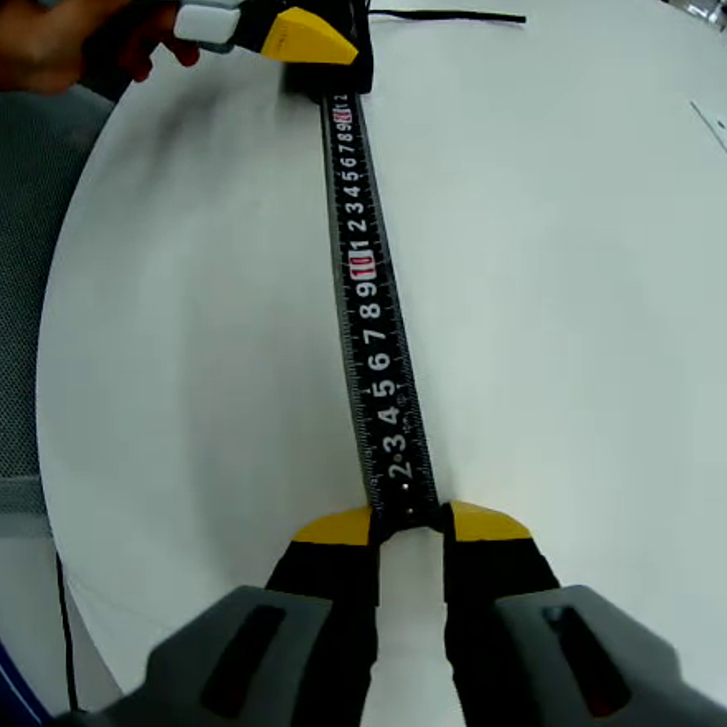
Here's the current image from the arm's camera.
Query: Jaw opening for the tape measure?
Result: 2.2 cm
